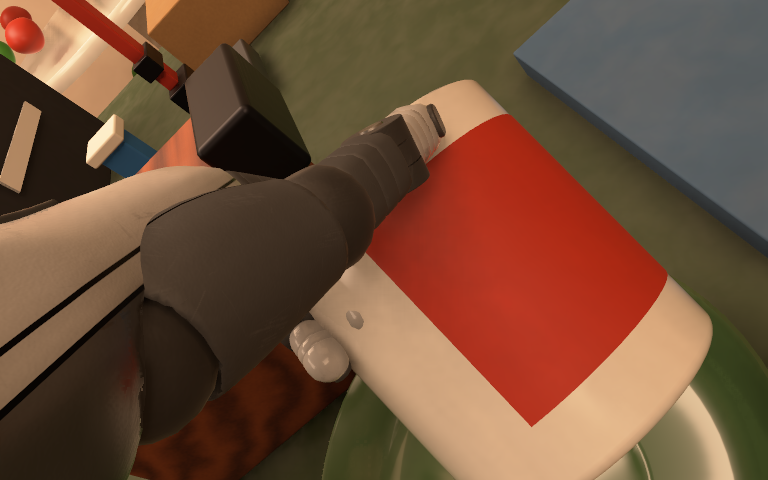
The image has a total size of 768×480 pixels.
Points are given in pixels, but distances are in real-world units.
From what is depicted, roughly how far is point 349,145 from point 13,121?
1.082 m

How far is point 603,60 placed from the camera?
1.456 feet

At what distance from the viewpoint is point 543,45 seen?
494 millimetres

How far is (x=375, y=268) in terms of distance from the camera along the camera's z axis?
168 mm

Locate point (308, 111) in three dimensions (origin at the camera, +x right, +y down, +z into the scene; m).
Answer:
(-0.098, -0.166, 0.762)

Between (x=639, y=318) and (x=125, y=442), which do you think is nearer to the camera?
(x=125, y=442)

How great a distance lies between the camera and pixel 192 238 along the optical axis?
0.293ft

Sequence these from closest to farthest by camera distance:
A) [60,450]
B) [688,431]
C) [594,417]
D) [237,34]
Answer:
[60,450] < [594,417] < [688,431] < [237,34]

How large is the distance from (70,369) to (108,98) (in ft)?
10.734

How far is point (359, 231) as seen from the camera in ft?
0.372

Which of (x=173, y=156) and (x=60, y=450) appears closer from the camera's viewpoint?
(x=60, y=450)

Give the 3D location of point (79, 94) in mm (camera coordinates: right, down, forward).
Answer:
(-1498, -716, 2900)

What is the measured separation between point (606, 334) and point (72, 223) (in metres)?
0.130

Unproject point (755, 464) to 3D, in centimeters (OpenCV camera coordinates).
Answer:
(16.9, 10.2, 26.8)

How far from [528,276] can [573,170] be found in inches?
12.36

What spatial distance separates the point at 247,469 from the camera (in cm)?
49.9

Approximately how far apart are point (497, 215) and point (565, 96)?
335 mm

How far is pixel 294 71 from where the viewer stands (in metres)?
0.849

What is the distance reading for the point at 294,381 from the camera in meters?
0.451

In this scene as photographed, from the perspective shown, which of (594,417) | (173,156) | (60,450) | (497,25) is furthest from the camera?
(497,25)

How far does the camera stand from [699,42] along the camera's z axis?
397 mm

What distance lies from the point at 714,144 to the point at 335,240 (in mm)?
328
